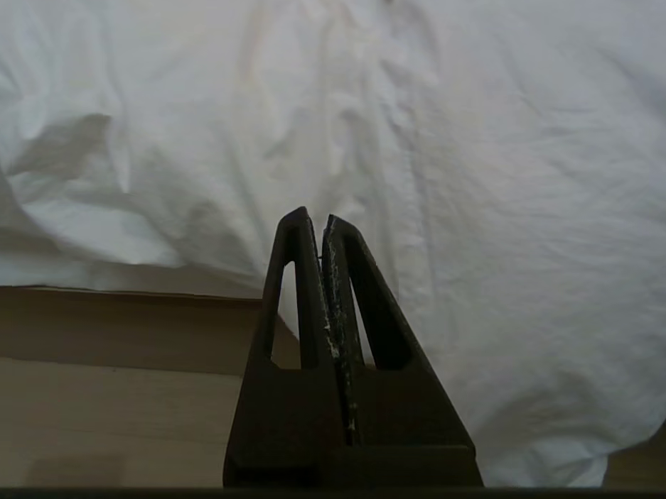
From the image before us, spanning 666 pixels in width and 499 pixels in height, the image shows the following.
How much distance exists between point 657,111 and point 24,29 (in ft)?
1.876

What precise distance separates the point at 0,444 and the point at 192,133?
71.5 centimetres

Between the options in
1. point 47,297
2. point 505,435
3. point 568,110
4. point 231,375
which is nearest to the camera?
point 568,110

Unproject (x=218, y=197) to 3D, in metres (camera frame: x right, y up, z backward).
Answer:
(-0.098, 0.044, -0.383)

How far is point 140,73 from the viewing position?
404 millimetres

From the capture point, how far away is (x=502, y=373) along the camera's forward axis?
0.405 meters

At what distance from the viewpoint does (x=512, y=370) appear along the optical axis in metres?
0.402

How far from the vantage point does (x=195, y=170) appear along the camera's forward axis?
0.385 meters

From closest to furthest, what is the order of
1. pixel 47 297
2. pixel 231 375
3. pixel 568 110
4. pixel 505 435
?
pixel 568 110 < pixel 505 435 < pixel 47 297 < pixel 231 375

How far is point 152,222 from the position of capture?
404 millimetres

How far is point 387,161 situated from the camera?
391 mm

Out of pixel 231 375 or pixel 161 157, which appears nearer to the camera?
pixel 161 157

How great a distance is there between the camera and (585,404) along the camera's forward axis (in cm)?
41.9

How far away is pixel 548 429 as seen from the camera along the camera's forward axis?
17.65 inches

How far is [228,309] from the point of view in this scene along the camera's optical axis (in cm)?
69.3

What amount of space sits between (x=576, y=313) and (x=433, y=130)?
0.185 m

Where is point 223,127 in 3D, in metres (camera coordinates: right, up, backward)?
(-0.094, 0.104, -0.387)

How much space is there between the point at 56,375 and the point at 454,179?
832 millimetres

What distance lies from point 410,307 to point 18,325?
28.48 inches

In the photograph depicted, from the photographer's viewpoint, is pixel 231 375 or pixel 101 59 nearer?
pixel 101 59

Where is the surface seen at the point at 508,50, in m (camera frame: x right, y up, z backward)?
(0.135, 0.155, -0.374)

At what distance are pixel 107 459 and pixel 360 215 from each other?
63.2 centimetres

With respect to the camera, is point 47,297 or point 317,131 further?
point 47,297
